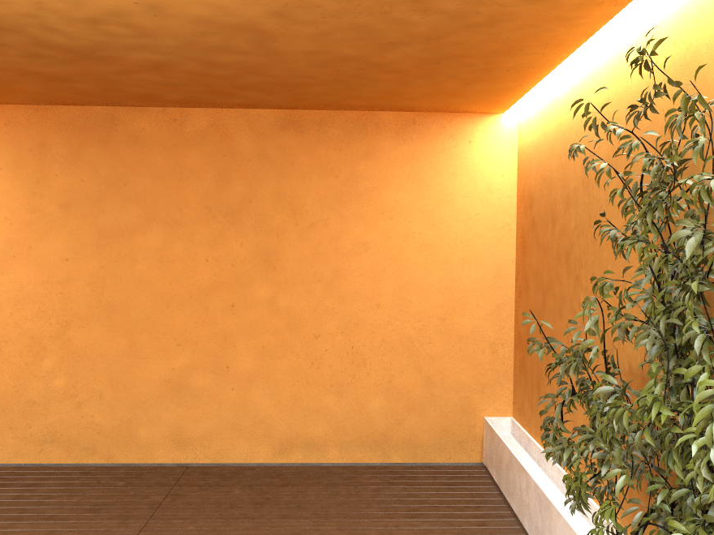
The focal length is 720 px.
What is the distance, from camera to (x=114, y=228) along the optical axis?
6083 millimetres

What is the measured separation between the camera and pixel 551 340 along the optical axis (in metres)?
3.44

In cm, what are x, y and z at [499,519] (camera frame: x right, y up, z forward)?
(97, -171, 483)

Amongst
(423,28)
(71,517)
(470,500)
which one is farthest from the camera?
(470,500)

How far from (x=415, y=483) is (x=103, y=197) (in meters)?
3.46

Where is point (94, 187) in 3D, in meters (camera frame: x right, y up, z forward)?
(-2.18, 0.66, 6.07)

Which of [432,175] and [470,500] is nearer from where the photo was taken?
[470,500]

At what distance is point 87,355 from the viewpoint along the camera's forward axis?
6.11 metres

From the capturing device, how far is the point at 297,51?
428 cm

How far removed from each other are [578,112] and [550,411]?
2050 mm

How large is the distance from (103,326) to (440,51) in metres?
3.67

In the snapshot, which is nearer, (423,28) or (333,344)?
(423,28)

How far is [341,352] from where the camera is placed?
6132 mm

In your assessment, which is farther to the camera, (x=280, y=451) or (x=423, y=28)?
(x=280, y=451)

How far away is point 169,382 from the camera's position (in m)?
6.12

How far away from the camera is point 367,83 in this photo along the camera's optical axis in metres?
5.08

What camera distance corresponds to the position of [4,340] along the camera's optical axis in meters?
6.10

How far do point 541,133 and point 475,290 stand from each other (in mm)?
1477

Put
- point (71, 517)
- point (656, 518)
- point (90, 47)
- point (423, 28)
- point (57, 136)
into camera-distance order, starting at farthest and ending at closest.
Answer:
point (57, 136) > point (71, 517) > point (90, 47) > point (423, 28) > point (656, 518)

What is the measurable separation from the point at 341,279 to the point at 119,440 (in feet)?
7.64

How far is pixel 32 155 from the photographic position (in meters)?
6.06

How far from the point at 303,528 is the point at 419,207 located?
2.78 meters

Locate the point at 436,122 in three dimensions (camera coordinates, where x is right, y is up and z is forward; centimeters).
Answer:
(68, 122, 609)
